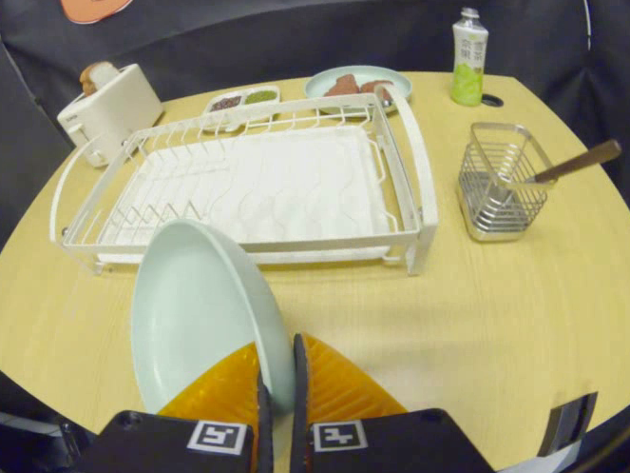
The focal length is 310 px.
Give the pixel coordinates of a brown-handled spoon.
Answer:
(574,161)

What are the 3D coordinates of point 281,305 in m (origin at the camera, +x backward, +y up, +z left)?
(-0.273, -0.073, 0.029)

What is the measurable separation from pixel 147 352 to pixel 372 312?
0.20 m

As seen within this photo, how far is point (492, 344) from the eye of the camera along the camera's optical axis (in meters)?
0.23

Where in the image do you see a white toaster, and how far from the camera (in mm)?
(109,111), 390 mm

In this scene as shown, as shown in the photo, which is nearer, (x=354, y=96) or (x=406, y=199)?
(x=406, y=199)

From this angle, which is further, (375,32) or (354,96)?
(375,32)

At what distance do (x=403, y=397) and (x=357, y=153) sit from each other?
33.5cm

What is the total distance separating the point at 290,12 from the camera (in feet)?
1.68

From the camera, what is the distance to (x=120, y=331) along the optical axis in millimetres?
281

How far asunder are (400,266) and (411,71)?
2.097 feet

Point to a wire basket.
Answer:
(502,184)

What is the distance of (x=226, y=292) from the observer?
0.624ft

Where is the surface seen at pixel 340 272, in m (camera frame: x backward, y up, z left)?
(-0.296, -0.040, -0.025)

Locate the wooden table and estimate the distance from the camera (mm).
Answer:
(504, 316), 243 mm

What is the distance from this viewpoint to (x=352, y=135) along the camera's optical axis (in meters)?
0.43

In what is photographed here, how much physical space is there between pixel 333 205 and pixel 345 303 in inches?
5.25

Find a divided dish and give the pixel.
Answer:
(239, 101)

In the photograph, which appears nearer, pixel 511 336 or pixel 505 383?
pixel 505 383

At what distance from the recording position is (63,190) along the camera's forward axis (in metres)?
0.45

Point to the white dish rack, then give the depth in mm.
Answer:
[257, 187], 382 mm

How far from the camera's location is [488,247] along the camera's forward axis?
0.29m

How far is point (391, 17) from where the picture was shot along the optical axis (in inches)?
20.23
